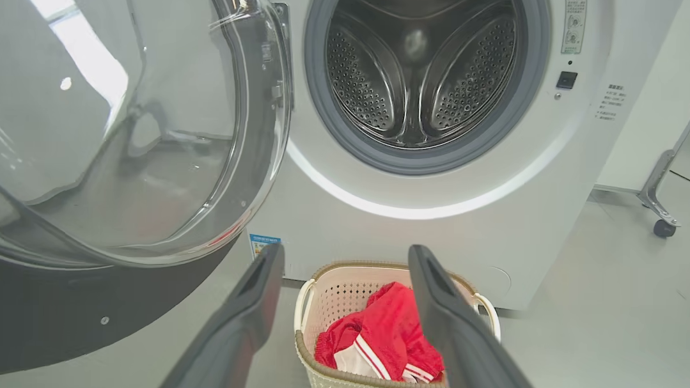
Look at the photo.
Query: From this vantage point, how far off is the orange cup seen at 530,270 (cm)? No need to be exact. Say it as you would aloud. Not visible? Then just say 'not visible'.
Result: not visible
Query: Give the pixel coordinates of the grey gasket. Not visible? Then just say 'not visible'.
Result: 329,121
